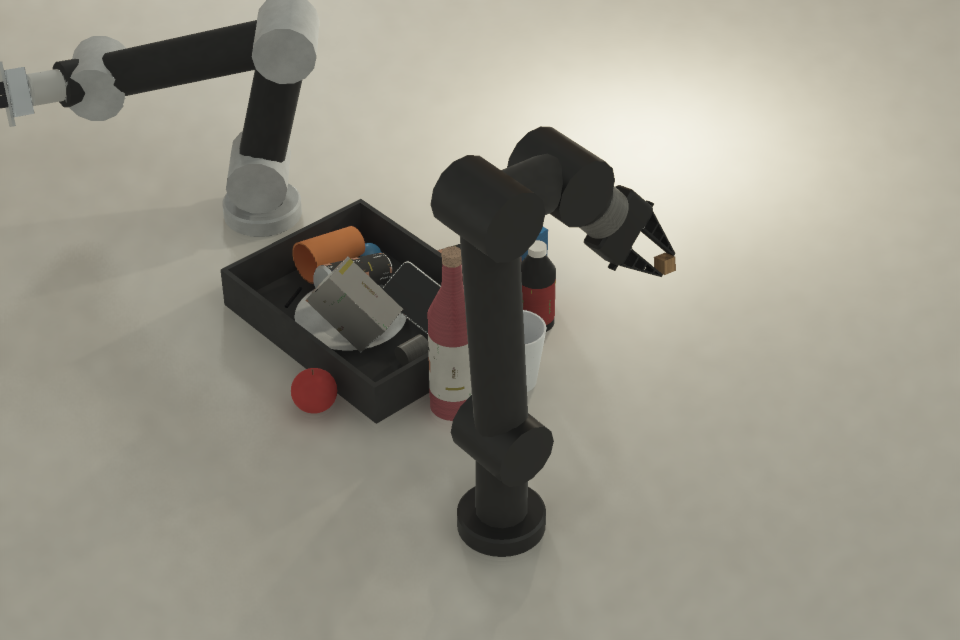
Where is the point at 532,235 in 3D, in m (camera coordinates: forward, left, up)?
(2.306, -0.066, 0.106)

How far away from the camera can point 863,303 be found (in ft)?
10.14

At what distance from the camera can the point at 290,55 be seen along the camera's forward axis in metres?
3.02

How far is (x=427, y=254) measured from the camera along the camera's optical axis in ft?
10.16

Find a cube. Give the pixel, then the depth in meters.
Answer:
(665, 263), 2.612 meters

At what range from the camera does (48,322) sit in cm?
305.7

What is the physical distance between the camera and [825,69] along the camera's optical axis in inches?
144.44

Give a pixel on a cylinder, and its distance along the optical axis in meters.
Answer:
(411,349), 2.948 meters

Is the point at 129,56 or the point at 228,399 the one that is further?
the point at 129,56

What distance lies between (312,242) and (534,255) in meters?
0.38

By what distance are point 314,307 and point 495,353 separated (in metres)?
0.60

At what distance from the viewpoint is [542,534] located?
8.743ft

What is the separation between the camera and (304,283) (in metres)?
3.13

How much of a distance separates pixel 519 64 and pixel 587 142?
0.31 metres

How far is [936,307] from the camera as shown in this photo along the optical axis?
10.117 feet

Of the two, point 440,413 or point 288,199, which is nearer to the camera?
point 440,413

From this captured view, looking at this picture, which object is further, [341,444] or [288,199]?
[288,199]

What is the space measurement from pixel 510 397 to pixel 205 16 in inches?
65.35

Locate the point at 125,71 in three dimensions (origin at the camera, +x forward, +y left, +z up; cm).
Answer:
(317.5, 61.2, 42.9)
